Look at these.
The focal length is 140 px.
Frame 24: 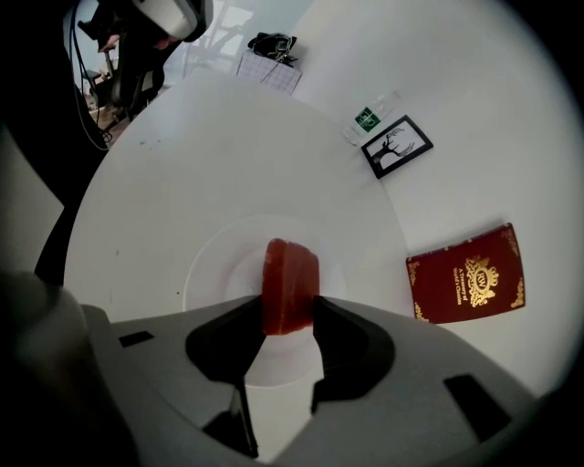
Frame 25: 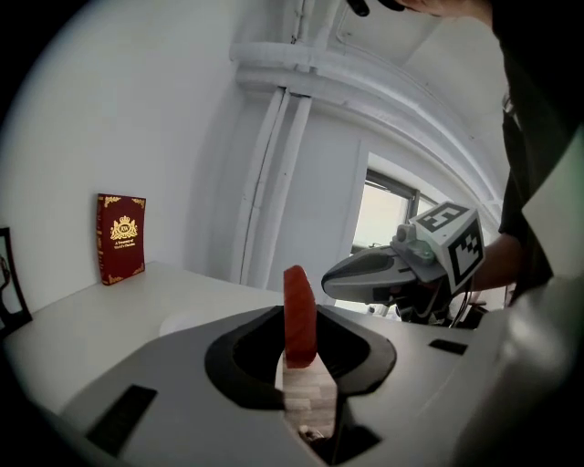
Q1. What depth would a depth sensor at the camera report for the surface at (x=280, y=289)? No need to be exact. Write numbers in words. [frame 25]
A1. one thousand seventy-nine millimetres

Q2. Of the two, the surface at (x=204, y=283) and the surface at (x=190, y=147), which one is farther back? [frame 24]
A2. the surface at (x=190, y=147)

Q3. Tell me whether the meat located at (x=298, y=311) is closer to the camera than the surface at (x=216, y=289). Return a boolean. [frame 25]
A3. true

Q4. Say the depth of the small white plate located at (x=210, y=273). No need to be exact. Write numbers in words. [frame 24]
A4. ninety millimetres

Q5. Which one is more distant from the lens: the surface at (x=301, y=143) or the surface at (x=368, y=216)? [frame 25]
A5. the surface at (x=368, y=216)

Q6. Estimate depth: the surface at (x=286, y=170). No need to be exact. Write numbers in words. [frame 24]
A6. one hundred eighty millimetres

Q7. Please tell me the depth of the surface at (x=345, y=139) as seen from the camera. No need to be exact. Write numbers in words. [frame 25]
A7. nine hundred sixty millimetres

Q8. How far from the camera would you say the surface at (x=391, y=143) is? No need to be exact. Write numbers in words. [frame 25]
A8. nine hundred sixty-nine millimetres

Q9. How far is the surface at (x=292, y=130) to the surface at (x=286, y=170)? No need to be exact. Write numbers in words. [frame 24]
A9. one hundred twenty-six millimetres

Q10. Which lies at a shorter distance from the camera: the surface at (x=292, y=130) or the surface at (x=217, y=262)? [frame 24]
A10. the surface at (x=217, y=262)

